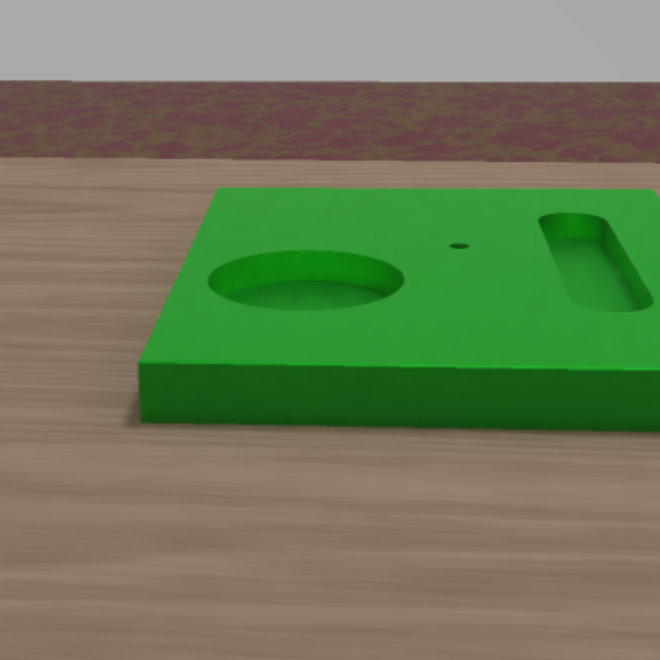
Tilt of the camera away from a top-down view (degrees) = 70 degrees
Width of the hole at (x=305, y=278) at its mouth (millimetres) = 55 millimeters
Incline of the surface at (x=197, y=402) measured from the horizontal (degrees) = 90 degrees
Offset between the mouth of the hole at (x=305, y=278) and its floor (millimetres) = 9 millimeters
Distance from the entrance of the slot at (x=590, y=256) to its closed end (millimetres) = 8 millimeters
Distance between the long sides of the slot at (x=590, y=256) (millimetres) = 22 millimeters
